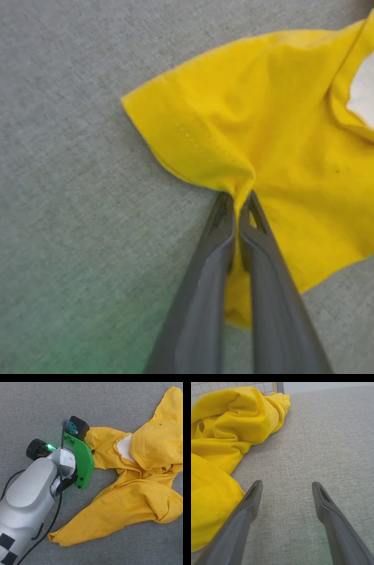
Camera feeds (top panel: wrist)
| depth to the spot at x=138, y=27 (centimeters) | 9.1 |
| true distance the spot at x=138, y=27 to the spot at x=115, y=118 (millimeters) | 36 |
